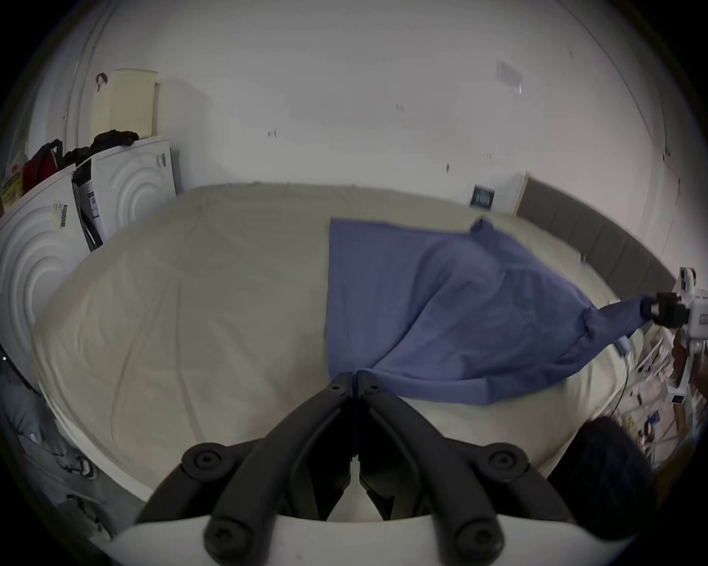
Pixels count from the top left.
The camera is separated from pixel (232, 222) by 0.499 m.
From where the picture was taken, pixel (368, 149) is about 0.970 m away.
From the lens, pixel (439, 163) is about 1.026 m away.
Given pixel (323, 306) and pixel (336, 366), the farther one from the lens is pixel (323, 306).
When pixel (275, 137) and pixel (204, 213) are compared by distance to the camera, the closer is pixel (204, 213).
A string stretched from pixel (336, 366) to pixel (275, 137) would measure 1.167 m.
